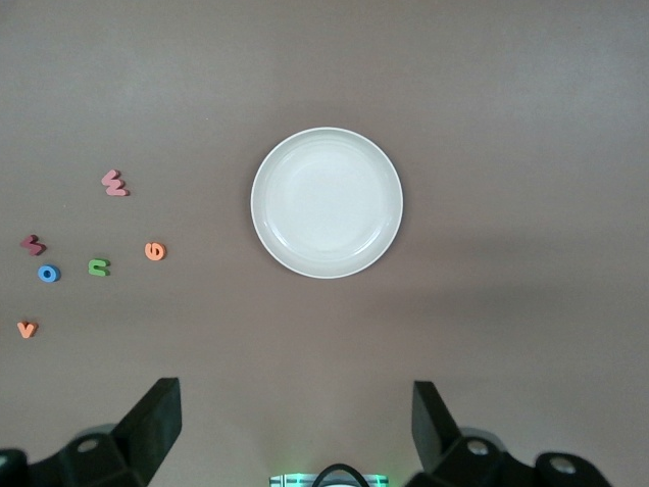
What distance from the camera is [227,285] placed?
0.571m

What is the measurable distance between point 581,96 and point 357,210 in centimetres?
32.4

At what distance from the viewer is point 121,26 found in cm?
48.8

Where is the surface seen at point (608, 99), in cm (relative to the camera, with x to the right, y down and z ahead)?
(36.9, -18.7, 50.8)

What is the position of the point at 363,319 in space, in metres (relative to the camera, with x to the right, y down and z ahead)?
(0.058, 0.112, 0.583)

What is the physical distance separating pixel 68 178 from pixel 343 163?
1.220ft

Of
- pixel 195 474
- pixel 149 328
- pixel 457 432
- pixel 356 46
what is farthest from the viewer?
pixel 195 474

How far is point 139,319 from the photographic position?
1.918 feet

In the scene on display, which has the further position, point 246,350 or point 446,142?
point 246,350

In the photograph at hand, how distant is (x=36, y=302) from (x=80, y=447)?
597 millimetres

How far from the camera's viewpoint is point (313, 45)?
1.617ft

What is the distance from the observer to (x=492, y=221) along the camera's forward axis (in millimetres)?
547

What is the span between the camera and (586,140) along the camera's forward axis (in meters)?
0.520

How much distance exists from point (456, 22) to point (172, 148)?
39.5cm

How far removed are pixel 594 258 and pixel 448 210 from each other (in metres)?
0.227

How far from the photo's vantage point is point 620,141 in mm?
521

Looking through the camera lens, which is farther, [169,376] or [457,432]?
[169,376]

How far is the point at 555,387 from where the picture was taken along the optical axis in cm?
61.1

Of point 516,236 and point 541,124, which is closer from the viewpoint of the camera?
point 541,124

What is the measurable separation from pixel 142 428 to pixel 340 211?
1.445ft

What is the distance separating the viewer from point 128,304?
1.899 feet

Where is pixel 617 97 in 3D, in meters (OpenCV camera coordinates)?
(0.381, -0.190, 0.507)

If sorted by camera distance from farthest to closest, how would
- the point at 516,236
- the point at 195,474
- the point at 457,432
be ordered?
the point at 195,474 → the point at 516,236 → the point at 457,432
